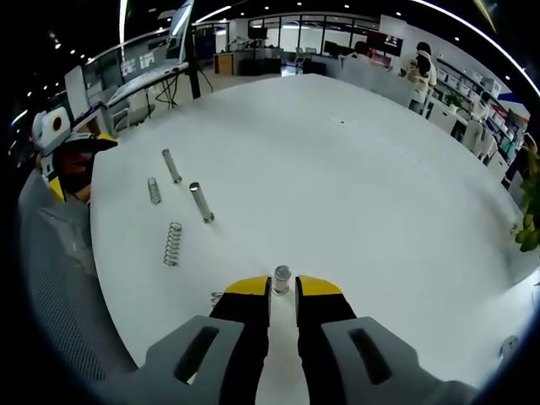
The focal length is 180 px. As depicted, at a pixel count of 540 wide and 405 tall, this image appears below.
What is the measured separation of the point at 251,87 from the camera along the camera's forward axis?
2.004ft

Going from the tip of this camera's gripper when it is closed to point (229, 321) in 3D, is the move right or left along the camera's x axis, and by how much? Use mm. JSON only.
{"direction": "left", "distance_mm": 23}

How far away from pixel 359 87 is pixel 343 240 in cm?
98.7

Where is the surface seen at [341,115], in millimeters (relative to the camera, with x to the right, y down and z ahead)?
(182, -239, 449)

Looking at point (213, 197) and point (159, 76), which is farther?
point (159, 76)

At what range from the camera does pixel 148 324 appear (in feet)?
0.384

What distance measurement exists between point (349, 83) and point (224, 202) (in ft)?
3.435

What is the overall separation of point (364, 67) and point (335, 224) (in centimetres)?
103.3

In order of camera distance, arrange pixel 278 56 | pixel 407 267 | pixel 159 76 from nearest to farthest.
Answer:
pixel 407 267
pixel 159 76
pixel 278 56

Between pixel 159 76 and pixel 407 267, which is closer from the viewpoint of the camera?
pixel 407 267

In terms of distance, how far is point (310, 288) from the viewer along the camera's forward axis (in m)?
0.086

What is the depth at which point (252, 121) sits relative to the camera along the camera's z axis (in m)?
0.392

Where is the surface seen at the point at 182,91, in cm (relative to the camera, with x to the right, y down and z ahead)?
(-196.7, -223.5, 285.1)

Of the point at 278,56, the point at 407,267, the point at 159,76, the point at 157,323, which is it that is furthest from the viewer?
the point at 278,56

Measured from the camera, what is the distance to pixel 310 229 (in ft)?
0.680

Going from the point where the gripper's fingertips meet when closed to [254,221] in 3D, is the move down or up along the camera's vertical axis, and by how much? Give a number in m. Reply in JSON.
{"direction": "up", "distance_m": 0.035}

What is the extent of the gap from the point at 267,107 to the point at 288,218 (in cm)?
36.9

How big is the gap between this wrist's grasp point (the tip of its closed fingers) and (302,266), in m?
0.058

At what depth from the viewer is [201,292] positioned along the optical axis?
0.501 ft

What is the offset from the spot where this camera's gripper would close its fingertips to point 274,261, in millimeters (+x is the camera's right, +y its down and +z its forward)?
(-7, 4, 56)

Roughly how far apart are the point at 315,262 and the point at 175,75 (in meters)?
0.584

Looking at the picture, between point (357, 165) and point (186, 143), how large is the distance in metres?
0.342

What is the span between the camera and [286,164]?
0.284 metres

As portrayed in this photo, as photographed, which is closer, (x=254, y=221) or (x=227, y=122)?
(x=254, y=221)

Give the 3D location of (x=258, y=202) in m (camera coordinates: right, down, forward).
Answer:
(-0.024, 0.005, 0.231)

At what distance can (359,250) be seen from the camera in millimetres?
190

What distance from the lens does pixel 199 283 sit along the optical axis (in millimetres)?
159
